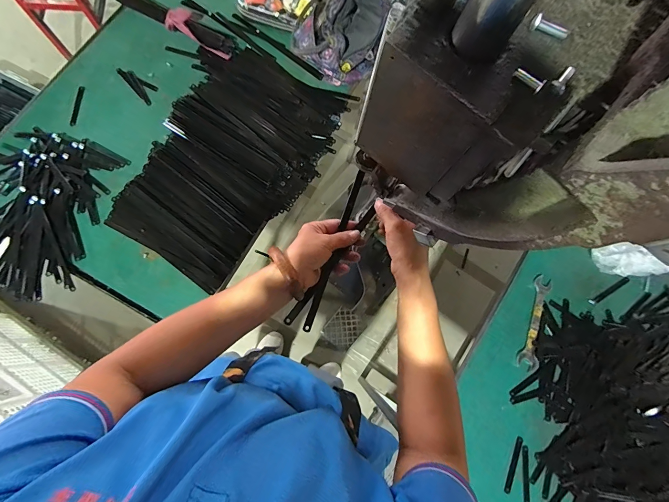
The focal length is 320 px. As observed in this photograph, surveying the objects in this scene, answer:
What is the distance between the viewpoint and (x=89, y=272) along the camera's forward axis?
0.709 metres

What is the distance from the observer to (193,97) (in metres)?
0.794

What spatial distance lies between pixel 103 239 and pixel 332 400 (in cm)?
63.2

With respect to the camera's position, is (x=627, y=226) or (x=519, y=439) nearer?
(x=627, y=226)

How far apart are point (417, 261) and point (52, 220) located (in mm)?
790

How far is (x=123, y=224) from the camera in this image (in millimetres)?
742

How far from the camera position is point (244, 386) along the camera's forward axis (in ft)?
1.230

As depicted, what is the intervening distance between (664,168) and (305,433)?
347 mm

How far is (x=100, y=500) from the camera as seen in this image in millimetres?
214

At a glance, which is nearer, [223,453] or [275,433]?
[223,453]

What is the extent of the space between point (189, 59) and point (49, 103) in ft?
1.148

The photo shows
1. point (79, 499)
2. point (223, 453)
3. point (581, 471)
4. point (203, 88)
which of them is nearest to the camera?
point (79, 499)

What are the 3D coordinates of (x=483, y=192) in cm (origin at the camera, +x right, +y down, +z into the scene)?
(13.3, -5.3, 29.0)

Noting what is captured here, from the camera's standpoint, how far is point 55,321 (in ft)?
4.606

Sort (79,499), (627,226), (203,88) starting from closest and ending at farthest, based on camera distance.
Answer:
(627,226) < (79,499) < (203,88)

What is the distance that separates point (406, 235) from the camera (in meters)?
0.403

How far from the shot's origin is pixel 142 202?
29.85 inches

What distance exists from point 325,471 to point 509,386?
20.74 inches

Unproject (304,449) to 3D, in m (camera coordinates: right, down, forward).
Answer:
(-0.029, 0.194, 0.317)

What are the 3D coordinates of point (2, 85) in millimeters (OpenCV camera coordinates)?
(-1650, -824, 1610)

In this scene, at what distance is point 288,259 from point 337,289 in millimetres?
1071

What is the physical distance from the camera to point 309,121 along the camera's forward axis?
79.7 centimetres

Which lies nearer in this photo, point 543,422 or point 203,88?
point 543,422
